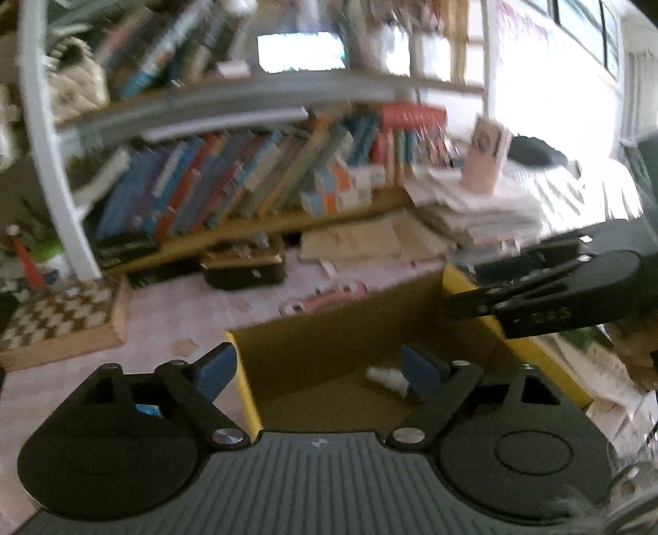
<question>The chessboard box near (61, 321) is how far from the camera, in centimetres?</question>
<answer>35.3cm.</answer>
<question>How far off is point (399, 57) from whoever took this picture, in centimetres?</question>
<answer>47.0cm.</answer>
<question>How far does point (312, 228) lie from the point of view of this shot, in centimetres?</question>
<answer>61.5cm.</answer>
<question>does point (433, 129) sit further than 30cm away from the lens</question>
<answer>Yep.</answer>
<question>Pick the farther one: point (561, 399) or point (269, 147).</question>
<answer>Point (269, 147).</answer>
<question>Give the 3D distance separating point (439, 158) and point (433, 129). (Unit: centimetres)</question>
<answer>8.2cm.</answer>
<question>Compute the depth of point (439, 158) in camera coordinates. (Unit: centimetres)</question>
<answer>65.4cm.</answer>
